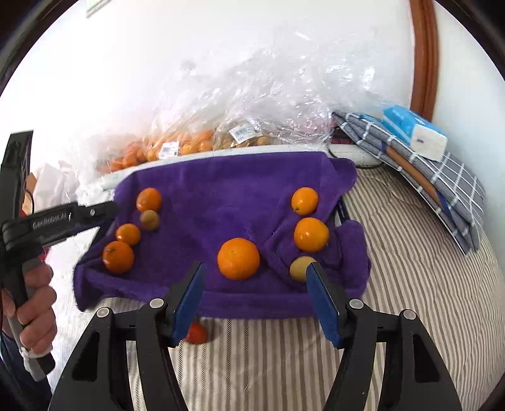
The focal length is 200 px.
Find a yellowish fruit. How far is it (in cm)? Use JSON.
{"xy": [301, 268], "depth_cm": 16.1}
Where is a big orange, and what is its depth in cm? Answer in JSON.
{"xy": [238, 259], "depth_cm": 17.0}
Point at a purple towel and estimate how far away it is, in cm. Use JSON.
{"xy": [220, 189], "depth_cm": 27.3}
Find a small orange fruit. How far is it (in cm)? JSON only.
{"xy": [196, 333], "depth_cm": 13.9}
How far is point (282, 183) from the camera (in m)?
0.262
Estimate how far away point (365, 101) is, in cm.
32.0
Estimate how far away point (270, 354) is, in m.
0.136
